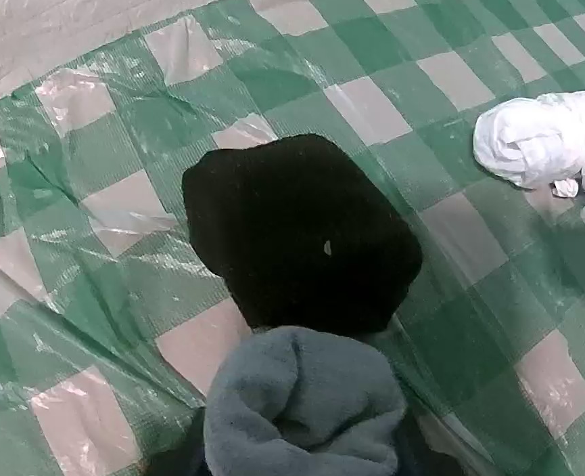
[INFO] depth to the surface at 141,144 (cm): 16.0
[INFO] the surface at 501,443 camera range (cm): 12.0
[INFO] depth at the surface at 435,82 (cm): 18.8
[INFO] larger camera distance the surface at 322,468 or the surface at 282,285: surface at 282,285
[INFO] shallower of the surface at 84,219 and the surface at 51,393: surface at 51,393
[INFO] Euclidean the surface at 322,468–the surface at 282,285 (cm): 4.5
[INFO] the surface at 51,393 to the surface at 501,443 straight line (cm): 15.8
